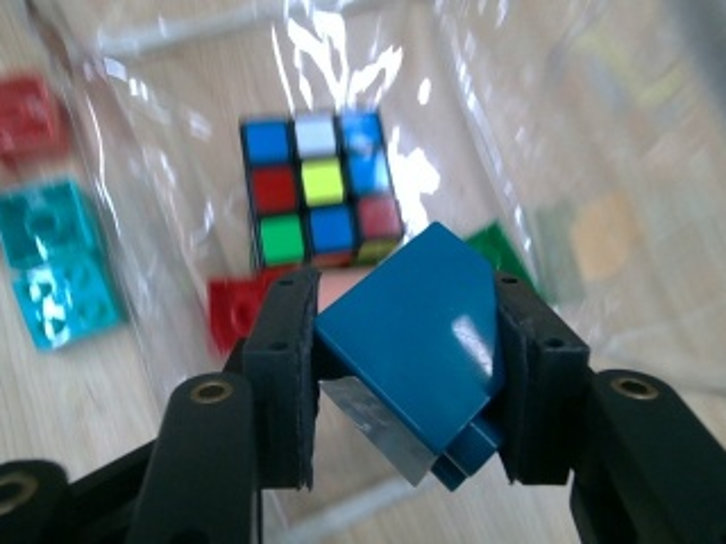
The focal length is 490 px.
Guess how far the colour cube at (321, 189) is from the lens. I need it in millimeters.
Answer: 183 mm.
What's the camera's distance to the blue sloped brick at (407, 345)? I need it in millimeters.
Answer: 85 mm.
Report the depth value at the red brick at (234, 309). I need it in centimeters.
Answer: 20.5 cm.
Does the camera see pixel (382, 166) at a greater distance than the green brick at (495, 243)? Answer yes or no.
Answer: No.
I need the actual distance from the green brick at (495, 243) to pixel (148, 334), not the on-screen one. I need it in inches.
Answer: 6.4 in.
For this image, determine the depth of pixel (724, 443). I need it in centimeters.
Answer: 27.1 cm.
